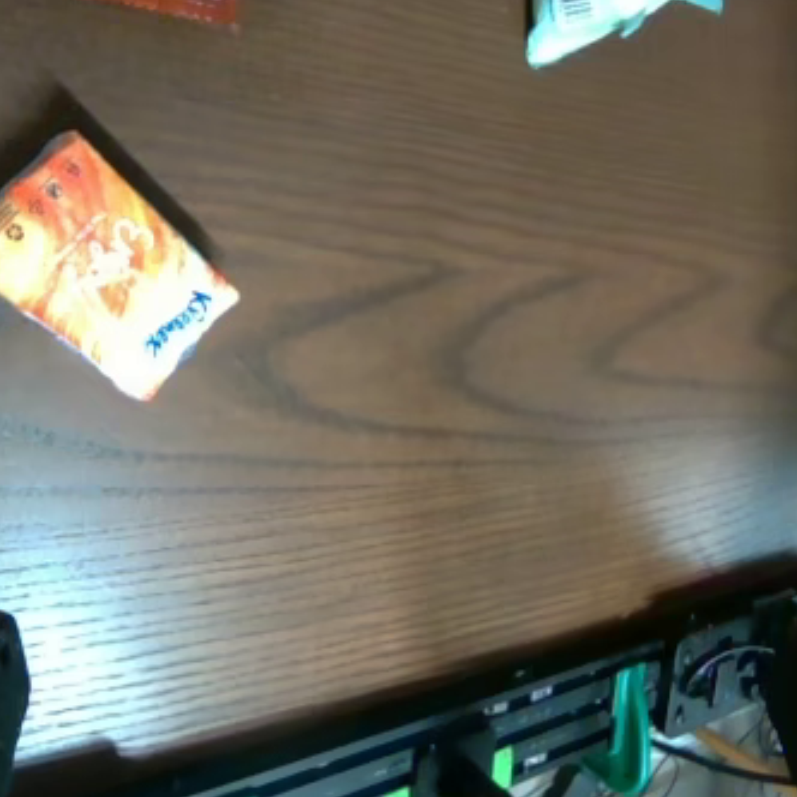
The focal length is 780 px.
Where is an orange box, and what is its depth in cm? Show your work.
Pixel: (70, 246)
Endpoints: (5, 187), (184, 355)
Span in the image = √((184 - 5)² + (355 - 187)²) = 245 px
Actual span ≈ 7.3 cm
Distance from the camera = focal length × actual span / span in the image = 780 × 7.3 / 245 = 23.2 cm
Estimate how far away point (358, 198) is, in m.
0.317
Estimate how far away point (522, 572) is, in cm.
41.0
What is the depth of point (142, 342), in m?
0.253
